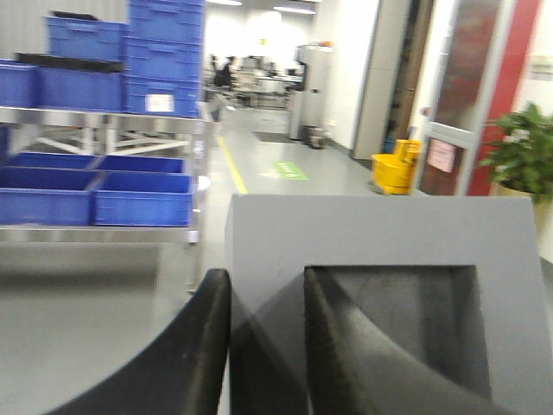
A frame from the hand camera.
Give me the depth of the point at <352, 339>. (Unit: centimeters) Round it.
8
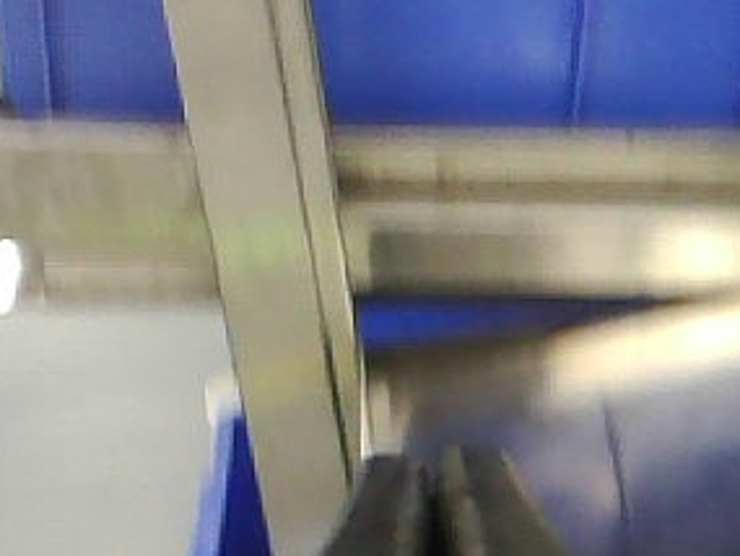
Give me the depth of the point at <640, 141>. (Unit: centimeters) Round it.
67
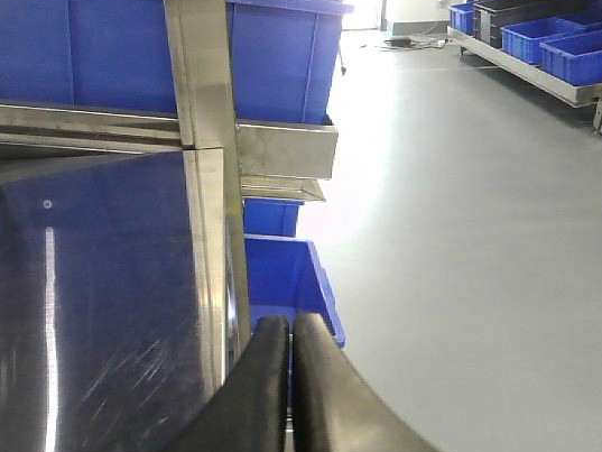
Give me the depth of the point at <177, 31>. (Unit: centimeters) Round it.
59
